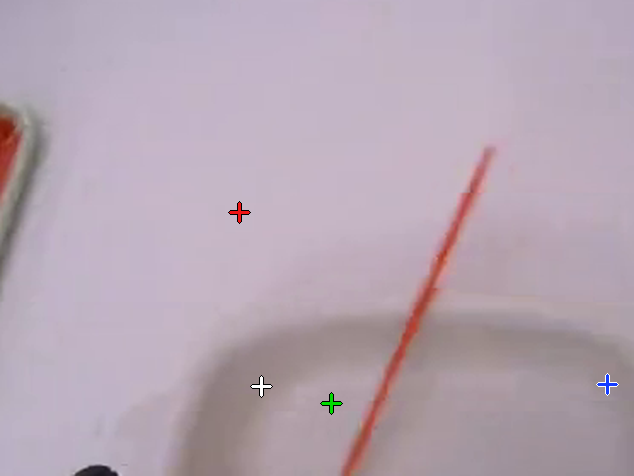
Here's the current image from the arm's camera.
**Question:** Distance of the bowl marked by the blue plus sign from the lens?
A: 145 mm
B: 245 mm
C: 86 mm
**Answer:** B

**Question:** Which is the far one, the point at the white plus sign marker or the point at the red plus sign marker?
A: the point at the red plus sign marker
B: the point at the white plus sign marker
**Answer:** A

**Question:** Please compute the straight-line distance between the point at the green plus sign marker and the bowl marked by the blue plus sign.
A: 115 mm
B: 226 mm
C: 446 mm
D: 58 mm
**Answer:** A

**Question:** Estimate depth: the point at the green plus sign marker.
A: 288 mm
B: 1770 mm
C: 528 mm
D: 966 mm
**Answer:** A

